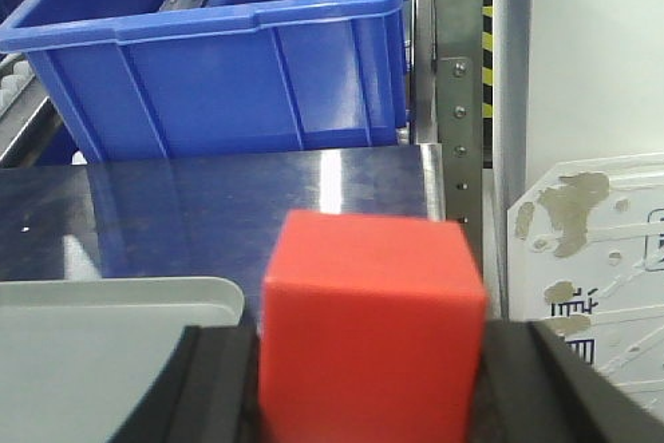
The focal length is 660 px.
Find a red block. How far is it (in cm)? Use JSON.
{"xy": [376, 297], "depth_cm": 9.3}
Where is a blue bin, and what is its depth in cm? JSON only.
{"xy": [289, 58], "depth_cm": 56.4}
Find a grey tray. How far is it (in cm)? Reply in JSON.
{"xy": [46, 364], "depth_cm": 40.6}
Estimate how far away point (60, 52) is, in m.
0.568
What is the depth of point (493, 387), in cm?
9.7
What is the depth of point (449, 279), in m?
0.097
